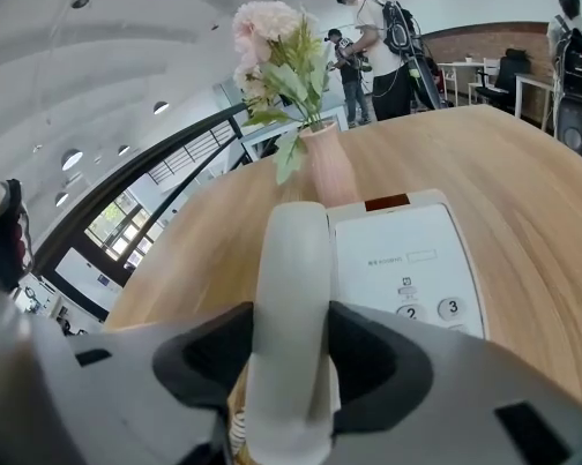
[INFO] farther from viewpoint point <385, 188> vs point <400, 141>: point <400, 141>
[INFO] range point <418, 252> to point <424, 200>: 50 mm
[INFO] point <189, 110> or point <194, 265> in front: point <194, 265>
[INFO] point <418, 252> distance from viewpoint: 114 mm
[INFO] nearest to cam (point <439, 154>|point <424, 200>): point <424, 200>
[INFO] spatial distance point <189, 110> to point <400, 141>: 7116 mm
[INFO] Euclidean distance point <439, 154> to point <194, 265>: 533 mm
